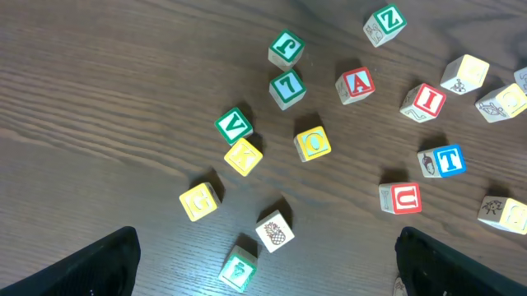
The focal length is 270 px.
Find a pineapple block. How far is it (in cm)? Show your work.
Pixel: (273, 230)
Opposite edges: (265, 217), (282, 244)
Apparent size = sqrt((282 - 265)**2 + (244 - 217)**2) = 32 px
Physical size ~ 3.2 cm
Depth = focal length * physical size / apparent size = 270 * 3.2 / 32 = 27.0 cm
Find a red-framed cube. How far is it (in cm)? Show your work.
Pixel: (356, 86)
Opposite edges: (338, 91), (372, 79)
Apparent size = sqrt((372 - 338)**2 + (91 - 79)**2) = 36 px
Physical size ~ 3.8 cm
Depth = focal length * physical size / apparent size = 270 * 3.8 / 36 = 28.5 cm
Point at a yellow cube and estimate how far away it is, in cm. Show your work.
Pixel: (244, 156)
Opposite edges: (232, 147), (254, 166)
Apparent size = sqrt((254 - 232)**2 + (166 - 147)**2) = 29 px
Physical size ~ 3.1 cm
Depth = focal length * physical size / apparent size = 270 * 3.1 / 29 = 28.9 cm
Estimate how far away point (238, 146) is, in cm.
28.0
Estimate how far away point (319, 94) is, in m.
0.320
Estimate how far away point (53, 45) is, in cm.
32.0
